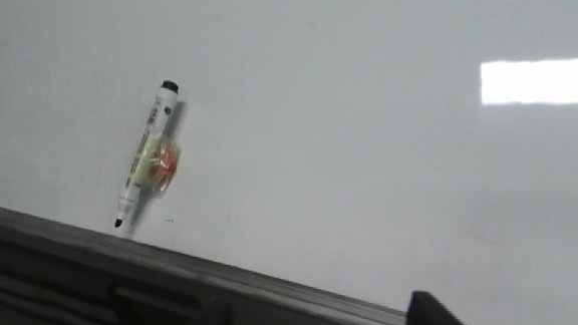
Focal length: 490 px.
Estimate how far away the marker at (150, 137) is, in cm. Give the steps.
Real size ≈ 13.0 cm
Edge pixels: (116, 227), (172, 82)
Size in the image = √((172 - 116)² + (227 - 82)²) = 155 px
Distance from the camera = focal length · real size / size in the image = 490 · 13.0 / 155 = 41.1 cm
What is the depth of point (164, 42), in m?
0.461
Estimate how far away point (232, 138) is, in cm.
40.7
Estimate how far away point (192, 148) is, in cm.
42.3
